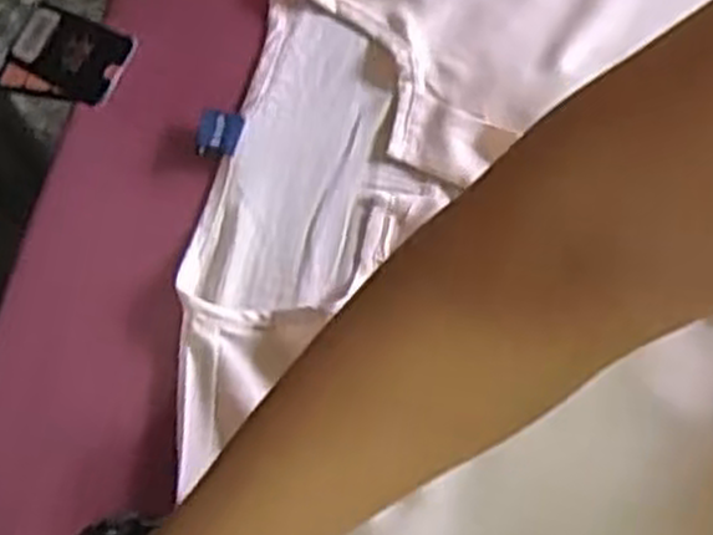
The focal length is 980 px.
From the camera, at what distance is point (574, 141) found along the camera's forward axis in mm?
292

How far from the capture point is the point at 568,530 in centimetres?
50.4

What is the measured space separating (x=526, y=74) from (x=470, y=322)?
0.297 metres

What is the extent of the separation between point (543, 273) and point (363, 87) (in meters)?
0.289

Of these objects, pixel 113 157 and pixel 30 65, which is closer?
pixel 113 157

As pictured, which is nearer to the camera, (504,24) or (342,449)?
(342,449)

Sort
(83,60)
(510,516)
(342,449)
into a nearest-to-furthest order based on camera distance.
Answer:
1. (342,449)
2. (510,516)
3. (83,60)

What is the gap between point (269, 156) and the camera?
0.543 m

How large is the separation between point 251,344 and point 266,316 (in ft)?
0.055

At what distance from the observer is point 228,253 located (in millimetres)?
528

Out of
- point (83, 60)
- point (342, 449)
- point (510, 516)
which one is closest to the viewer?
point (342, 449)

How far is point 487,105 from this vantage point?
0.556m

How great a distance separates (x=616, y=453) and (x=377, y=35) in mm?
267

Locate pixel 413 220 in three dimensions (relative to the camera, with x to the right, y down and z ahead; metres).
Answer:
(0.031, -0.026, 0.538)

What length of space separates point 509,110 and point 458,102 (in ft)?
0.096

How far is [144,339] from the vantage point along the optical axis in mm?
511

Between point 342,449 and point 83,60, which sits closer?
point 342,449

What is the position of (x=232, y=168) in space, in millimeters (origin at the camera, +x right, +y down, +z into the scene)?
(-69, -55, 540)

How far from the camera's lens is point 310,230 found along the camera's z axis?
1.760 feet

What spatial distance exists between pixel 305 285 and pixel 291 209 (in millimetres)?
44

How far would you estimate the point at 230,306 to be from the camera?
0.518 m

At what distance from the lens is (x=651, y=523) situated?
50.8 centimetres

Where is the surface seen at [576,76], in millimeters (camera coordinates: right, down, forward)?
(126, -110, 559)
